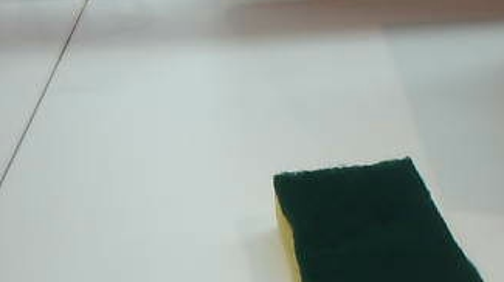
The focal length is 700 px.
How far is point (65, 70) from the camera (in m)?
0.495
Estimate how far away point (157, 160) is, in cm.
39.8
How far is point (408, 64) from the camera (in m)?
0.499
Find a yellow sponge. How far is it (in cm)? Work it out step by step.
Location: (379, 264)
Endpoints: (294, 276), (458, 244)
Apparent size = √((458 - 294)² + (276 - 244)²) = 167 px
Real size ≈ 6.9 cm
Distance = focal length × real size / apparent size = 700 × 6.9 / 167 = 28.9 cm
